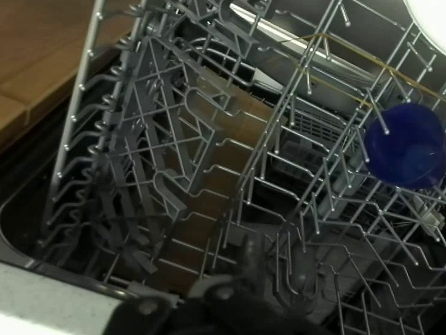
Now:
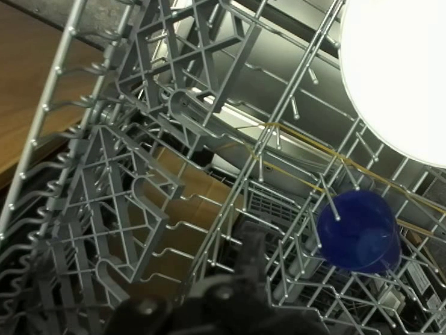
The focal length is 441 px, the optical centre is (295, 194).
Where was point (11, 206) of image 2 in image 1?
[73, 118]
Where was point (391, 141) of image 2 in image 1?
[445, 47]
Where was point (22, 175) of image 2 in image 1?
[81, 86]
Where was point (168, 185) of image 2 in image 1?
[220, 96]
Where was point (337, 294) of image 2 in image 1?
[381, 210]
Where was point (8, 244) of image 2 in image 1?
[71, 156]
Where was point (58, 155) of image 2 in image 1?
[111, 68]
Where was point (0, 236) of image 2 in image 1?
[66, 147]
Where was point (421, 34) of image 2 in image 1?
out of view
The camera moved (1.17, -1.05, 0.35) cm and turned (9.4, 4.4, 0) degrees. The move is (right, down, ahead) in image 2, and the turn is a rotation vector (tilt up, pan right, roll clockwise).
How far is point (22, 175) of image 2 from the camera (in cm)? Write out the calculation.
Match in image 1: (81, 86)
Lens distortion: small
Corrected for the turn = (81, 86) rotated by (-9.4, -4.4, 0) degrees = (44, 158)
Parallax in x = 44 - 22 = 22 px
Pixels from centre = 44 - 295 = -251 px
Depth = (focal length * move right - pixels from centre * move ahead) / parallax = (441 * 1.17 - (-251) * 0.35) / 22 = (515.97 - (-87.85)) / 22 = 603.82 / 22 = 27.4 cm
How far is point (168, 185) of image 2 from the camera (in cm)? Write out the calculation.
Match in image 1: (220, 96)
Lens distortion: small
Corrected for the turn = (220, 96) rotated by (-9.4, -4.4, 0) degrees = (187, 169)
Parallax in x = 187 - 168 = 19 px
Pixels from centre = 187 - 295 = -108 px
Depth = (focal length * move right - pixels from centre * move ahead) / parallax = (441 * 1.17 - (-108) * 0.35) / 19 = (515.97 - (-37.8)) / 19 = 553.77 / 19 = 29.1 cm
